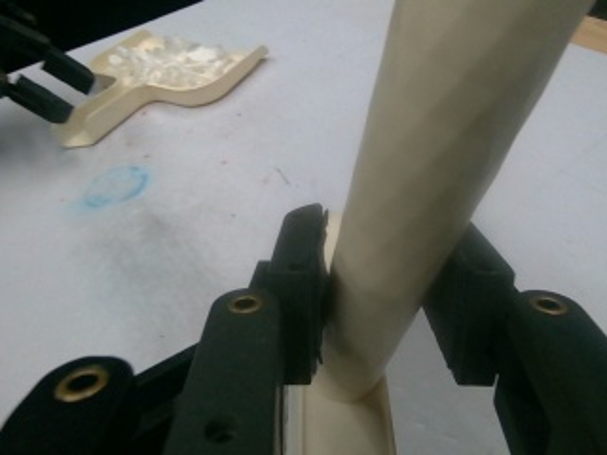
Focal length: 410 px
What's the camera's distance to the handle at 378,285? 8.1 centimetres.
Order point 348,309 and point 374,19 by distance to the camera: which is closest? Point 348,309.
Camera-to-point 255,25 range? 48.7 centimetres.
Can you see whether point 93,349 or point 585,306 is farther from the camera? Point 93,349.
What's the range from the camera to point 312,330? 7.8 centimetres.
Say the depth of point 384,262. 7.7 centimetres.
Can you estimate how far the handle at 378,285 is from point 312,330? 1.6 centimetres.
